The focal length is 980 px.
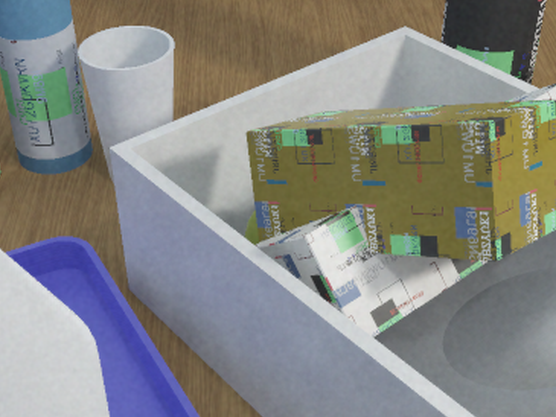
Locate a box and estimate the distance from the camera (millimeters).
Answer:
[416,175], 506 millimeters

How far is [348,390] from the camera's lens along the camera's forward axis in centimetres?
50.3

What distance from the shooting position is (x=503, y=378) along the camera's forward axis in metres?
0.533

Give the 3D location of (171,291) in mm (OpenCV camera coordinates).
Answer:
(-70, 54, 640)

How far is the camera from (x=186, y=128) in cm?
65.3

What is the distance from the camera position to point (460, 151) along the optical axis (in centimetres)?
48.8

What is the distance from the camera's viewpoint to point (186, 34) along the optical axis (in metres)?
1.033

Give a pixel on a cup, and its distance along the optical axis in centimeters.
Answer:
(133, 89), 73.9 centimeters

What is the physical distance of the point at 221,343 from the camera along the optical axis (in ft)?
1.991

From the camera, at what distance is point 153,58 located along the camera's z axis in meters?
0.793

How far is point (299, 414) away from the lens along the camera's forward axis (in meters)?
0.559
